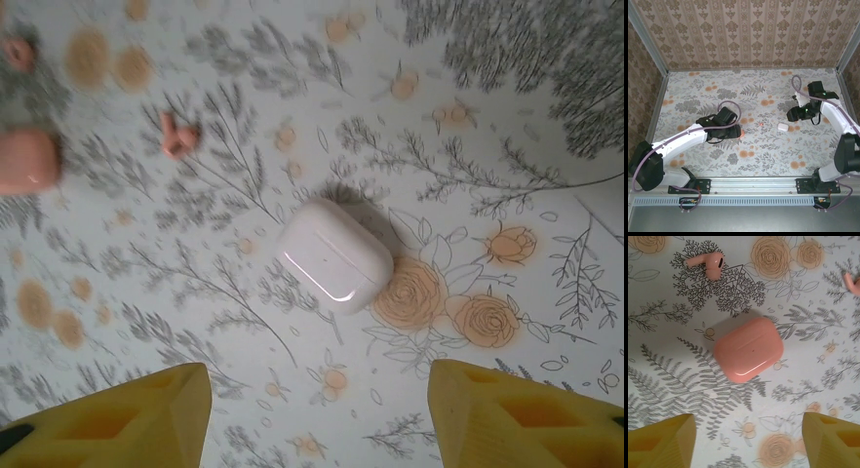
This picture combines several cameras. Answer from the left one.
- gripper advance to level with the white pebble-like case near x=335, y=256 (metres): 0.096
